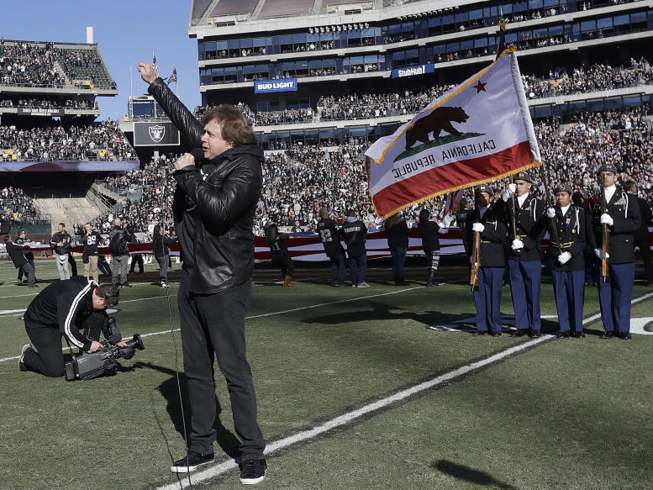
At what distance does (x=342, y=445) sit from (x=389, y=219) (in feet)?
42.0

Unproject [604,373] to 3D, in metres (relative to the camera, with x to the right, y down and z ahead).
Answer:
(2.67, 1.23, 6.95)

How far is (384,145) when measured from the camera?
996 centimetres

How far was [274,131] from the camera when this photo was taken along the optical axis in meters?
67.8

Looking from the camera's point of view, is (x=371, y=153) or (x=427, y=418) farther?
(x=371, y=153)

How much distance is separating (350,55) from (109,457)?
223 ft

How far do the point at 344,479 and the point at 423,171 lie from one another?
18.9 ft

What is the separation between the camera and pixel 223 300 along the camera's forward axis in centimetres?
449

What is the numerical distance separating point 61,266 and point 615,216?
17830mm

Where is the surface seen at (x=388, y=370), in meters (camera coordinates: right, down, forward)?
(0.64, 1.28, 7.46)

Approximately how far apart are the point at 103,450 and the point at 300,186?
48330 millimetres

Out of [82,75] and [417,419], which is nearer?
[417,419]

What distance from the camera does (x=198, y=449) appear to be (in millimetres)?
4731

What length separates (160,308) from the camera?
575 inches

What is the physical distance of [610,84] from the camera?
54781 millimetres

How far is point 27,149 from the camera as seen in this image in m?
62.7

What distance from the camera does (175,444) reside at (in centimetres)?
525

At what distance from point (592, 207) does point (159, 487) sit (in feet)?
23.3

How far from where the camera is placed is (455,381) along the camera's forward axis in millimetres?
6845

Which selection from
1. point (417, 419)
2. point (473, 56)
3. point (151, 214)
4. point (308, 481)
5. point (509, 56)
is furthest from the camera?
point (473, 56)

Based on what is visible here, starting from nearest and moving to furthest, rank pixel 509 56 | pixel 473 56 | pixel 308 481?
1. pixel 308 481
2. pixel 509 56
3. pixel 473 56

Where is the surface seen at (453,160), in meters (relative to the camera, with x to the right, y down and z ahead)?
(1.62, -1.09, 9.31)

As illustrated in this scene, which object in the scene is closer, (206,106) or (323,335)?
(323,335)
